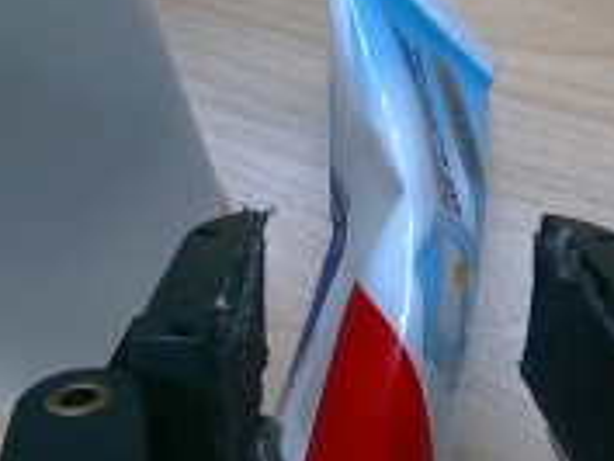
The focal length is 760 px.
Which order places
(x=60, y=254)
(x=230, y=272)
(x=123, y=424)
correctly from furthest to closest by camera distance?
(x=60, y=254) > (x=230, y=272) > (x=123, y=424)

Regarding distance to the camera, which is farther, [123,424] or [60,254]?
[60,254]

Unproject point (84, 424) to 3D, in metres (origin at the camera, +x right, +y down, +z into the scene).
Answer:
(-0.020, 0.017, 0.067)

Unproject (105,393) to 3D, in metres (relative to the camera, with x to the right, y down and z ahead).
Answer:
(-0.019, 0.015, 0.072)

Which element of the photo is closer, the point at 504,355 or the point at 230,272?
the point at 230,272

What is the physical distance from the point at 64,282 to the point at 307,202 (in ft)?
0.211

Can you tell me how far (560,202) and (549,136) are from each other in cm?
1.7

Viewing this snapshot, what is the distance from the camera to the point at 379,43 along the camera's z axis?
129mm

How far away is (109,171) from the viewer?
4.58 inches

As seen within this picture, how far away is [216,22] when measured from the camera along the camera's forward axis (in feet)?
0.638

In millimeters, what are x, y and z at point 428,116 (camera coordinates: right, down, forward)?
(21, -19, 127)

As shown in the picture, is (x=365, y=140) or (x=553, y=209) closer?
(x=365, y=140)

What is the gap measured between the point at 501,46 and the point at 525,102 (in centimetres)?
1.7

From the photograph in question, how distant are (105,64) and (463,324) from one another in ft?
0.204

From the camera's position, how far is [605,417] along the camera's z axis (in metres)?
0.081

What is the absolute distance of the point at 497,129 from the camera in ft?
0.567

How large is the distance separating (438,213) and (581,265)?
1.29 inches

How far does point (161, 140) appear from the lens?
0.125 metres

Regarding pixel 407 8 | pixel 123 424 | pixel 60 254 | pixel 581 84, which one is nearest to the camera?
pixel 123 424

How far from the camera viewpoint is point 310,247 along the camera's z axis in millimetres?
166

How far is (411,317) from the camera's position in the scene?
0.112m

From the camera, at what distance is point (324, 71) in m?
0.185
